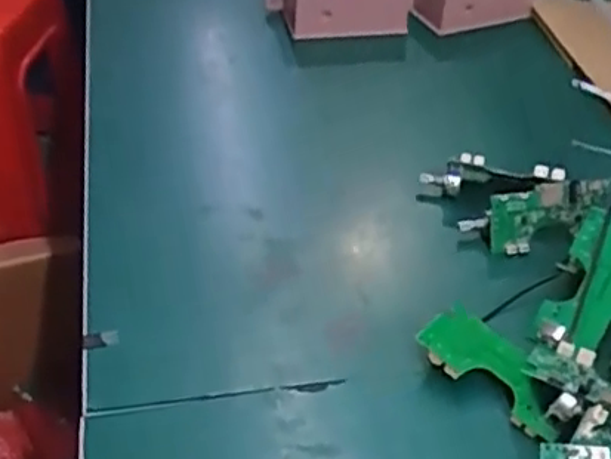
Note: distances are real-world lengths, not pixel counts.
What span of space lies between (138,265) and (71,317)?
0.160 m

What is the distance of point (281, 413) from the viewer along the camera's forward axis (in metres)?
0.424

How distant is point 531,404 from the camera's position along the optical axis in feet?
1.345

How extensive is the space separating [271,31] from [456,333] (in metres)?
0.400

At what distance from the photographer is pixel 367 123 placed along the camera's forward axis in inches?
31.53

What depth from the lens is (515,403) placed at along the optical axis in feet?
1.356

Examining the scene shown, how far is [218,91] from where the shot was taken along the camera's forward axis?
0.757 metres

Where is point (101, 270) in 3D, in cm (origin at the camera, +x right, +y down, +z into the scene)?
(-24.2, 4.9, 99.8)

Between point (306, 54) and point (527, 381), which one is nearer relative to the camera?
point (527, 381)

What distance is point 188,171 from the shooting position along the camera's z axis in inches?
34.16

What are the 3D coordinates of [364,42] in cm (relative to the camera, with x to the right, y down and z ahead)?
(5.1, -15.9, 71.2)

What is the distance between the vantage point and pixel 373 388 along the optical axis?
0.427 m

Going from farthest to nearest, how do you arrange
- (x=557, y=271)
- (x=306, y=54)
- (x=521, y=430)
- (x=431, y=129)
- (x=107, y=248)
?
(x=107, y=248) → (x=431, y=129) → (x=306, y=54) → (x=557, y=271) → (x=521, y=430)

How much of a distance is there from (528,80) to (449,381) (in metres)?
0.425

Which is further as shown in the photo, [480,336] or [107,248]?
[107,248]

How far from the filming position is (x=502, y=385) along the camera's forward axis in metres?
0.423

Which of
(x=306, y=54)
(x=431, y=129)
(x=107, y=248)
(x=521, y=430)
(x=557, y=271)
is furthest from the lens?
(x=107, y=248)

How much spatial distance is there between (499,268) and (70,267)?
674mm

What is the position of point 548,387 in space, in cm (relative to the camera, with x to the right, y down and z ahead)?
(12.0, 7.8, 40.4)

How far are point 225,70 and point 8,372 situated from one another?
59.5 cm

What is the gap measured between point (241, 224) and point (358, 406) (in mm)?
521

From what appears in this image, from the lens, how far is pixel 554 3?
2.510ft
